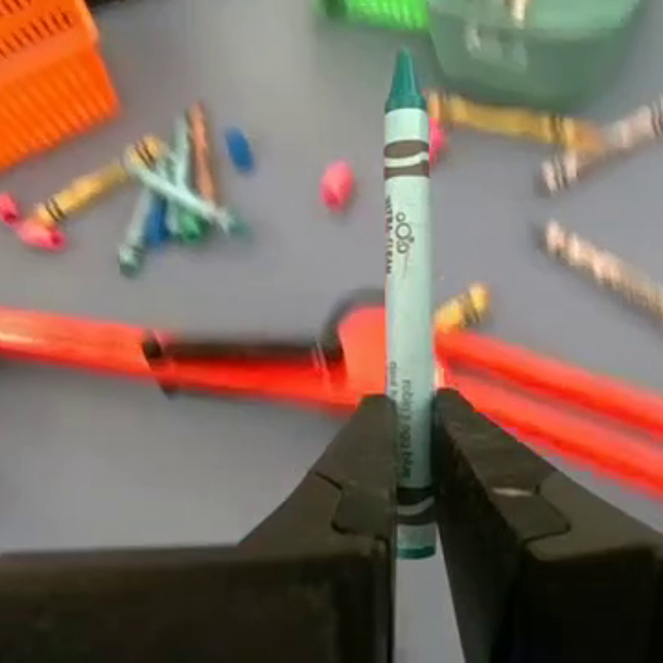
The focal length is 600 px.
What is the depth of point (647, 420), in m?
0.205
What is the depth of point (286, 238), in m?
0.312
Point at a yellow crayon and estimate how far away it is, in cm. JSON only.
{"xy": [94, 183], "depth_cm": 34.3}
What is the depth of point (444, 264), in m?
0.291
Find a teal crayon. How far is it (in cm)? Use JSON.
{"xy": [406, 116], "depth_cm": 10.5}
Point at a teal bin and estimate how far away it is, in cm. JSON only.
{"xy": [529, 52], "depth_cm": 28.6}
